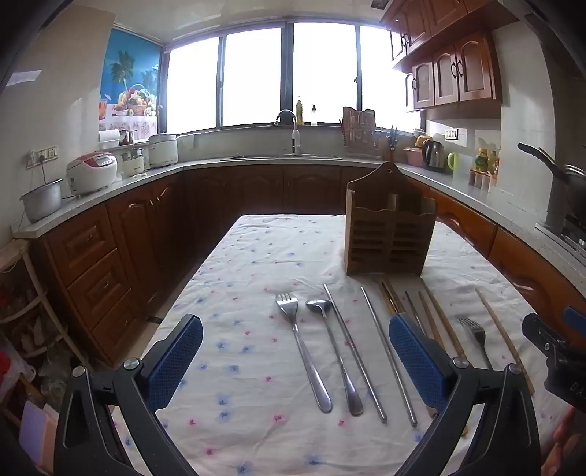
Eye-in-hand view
[request] in the picture how much farther away the spot at 392,158 is than the fork at 301,344
I need it in millimeters. Answer "NOT_FOUND" if you can't see it.
[reply] Estimated 1289 mm.
[request] At what distance from the camera does the spot at 279,337 appear (millimeters)?
[reply] Somewhere near 302 mm.
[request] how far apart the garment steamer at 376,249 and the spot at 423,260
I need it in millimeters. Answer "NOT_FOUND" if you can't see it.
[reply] NOT_FOUND
